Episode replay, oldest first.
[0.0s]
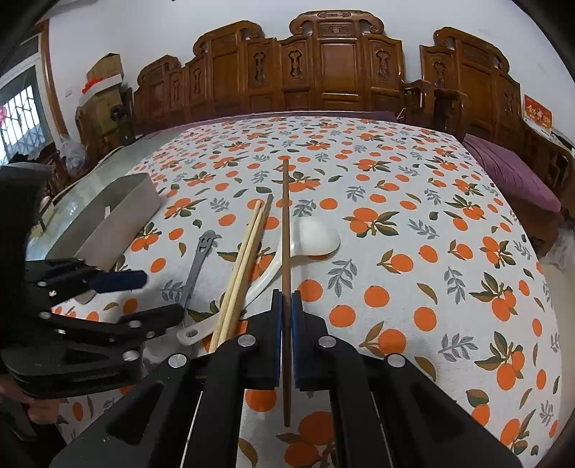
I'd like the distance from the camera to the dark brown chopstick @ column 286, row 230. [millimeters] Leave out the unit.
154
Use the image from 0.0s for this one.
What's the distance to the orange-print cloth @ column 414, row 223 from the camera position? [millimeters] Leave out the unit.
213
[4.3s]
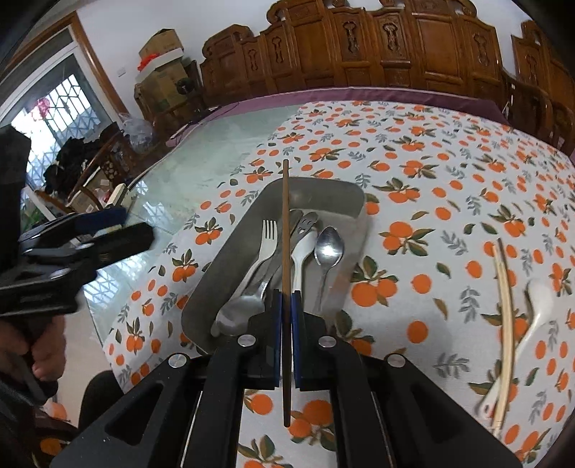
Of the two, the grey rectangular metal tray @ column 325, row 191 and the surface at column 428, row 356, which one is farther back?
grey rectangular metal tray @ column 325, row 191
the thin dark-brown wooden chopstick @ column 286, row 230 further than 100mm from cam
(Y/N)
Y
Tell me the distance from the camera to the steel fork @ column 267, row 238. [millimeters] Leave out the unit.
268
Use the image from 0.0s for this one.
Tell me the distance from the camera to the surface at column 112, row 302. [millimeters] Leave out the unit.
183
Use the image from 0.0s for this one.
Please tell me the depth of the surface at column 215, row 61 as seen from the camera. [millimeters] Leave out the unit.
1039
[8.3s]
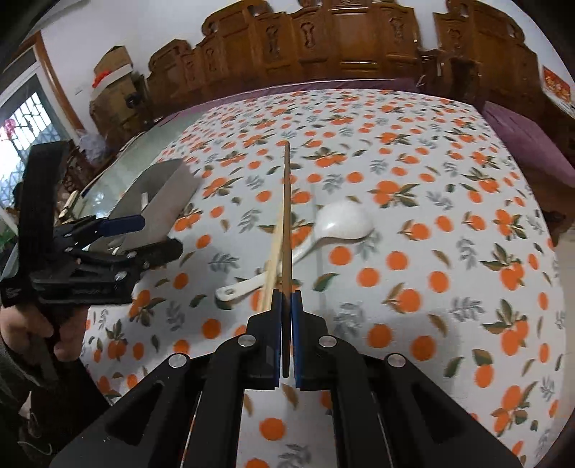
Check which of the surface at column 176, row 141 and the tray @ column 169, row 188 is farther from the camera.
surface at column 176, row 141
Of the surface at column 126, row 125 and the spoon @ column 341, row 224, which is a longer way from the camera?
surface at column 126, row 125
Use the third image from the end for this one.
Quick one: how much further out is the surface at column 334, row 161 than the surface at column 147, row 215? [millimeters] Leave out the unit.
54
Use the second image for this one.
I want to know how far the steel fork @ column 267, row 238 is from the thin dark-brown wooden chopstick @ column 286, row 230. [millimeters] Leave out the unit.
116
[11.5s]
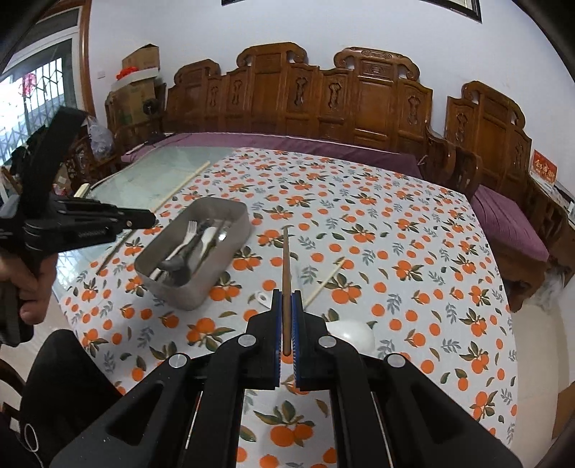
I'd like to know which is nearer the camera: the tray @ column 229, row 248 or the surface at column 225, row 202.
tray @ column 229, row 248
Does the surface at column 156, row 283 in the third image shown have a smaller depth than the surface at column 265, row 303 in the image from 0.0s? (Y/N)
N
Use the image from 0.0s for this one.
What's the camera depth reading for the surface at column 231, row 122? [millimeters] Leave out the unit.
616
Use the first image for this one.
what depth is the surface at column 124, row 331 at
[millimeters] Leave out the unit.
94
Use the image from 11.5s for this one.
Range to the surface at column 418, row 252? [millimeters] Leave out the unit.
371
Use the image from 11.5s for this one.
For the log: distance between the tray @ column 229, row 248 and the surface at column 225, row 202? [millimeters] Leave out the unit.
108
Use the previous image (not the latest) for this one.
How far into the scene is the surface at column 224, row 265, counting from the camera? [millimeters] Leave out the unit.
232
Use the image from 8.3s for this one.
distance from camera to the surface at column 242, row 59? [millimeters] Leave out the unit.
1020
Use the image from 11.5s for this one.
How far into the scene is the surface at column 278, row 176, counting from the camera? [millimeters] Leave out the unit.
594
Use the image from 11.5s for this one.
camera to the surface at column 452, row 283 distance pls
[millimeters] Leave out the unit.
313
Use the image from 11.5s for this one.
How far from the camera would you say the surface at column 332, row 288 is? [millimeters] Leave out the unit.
322
